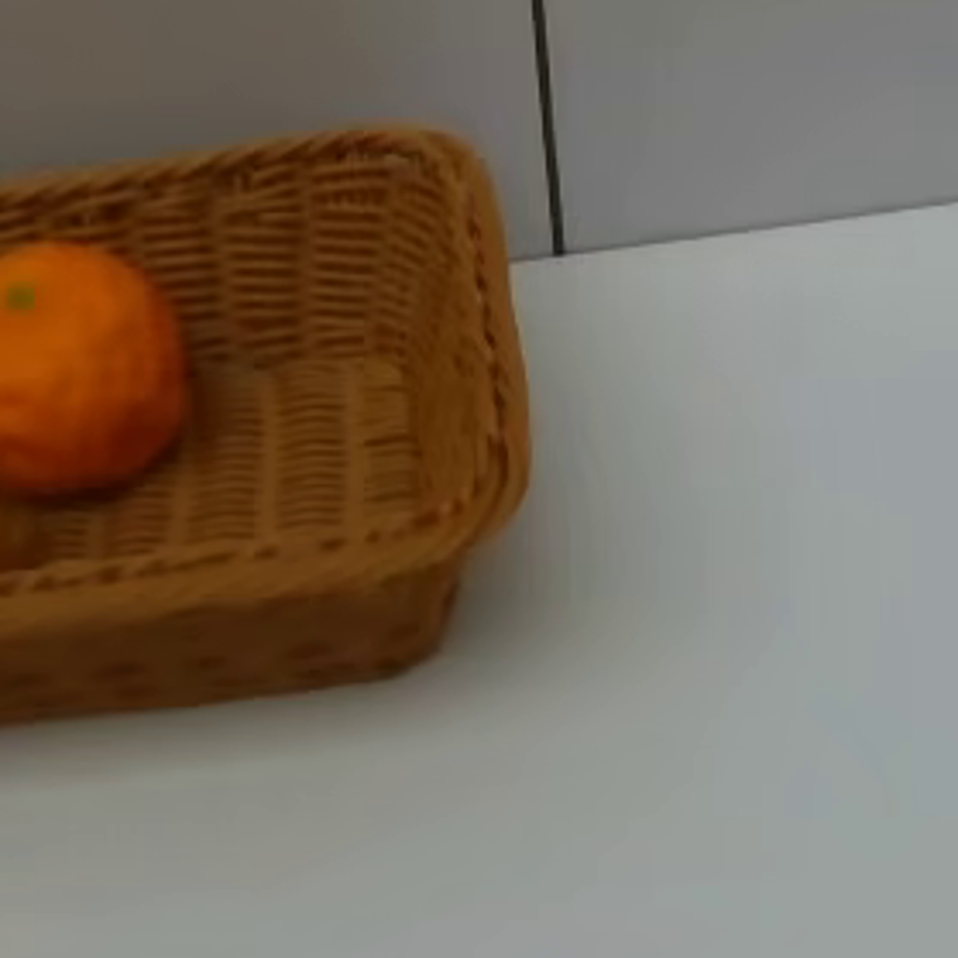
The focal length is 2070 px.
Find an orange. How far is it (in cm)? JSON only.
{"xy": [49, 369], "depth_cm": 56.3}
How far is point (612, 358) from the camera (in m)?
0.64
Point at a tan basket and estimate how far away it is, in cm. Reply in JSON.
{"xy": [286, 557], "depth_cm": 48.5}
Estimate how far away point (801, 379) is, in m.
0.62
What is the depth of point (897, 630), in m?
0.54
